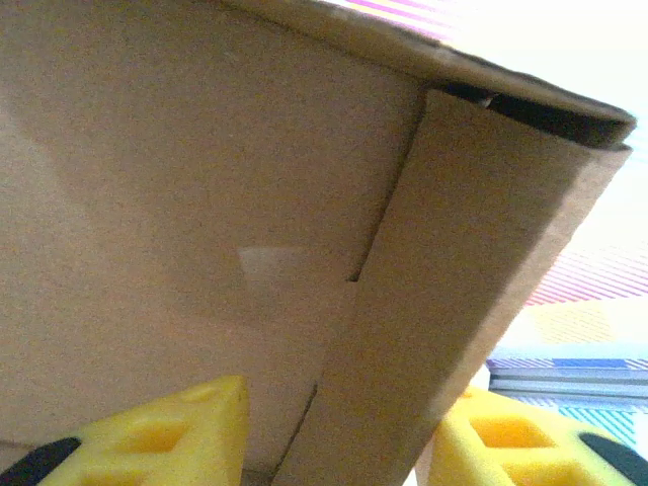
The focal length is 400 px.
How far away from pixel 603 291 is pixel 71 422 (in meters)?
0.526

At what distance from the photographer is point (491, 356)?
635 mm

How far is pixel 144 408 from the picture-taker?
0.075 meters

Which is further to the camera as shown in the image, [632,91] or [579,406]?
[579,406]

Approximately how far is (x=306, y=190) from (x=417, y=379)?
0.163ft

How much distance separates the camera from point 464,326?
6.9cm

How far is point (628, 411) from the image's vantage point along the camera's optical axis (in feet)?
1.741

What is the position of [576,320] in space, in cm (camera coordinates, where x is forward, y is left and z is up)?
(51.0, -33.3, -9.8)

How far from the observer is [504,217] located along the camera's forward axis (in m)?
0.062

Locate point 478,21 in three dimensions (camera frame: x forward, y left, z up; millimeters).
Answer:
(297, -120, 168)

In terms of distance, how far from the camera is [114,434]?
0.067 meters

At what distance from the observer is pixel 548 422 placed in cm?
6.7

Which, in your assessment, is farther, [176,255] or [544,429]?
[176,255]

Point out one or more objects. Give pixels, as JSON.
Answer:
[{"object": "folded strip", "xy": [446, 304]}]

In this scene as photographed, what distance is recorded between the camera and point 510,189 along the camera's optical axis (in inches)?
2.42

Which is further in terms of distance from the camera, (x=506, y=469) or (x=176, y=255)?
(x=176, y=255)

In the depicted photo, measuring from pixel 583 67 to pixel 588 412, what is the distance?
0.488m
